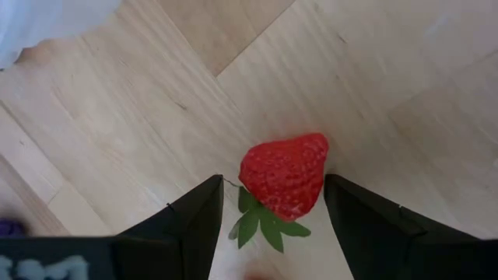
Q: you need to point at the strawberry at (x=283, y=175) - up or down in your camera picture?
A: up
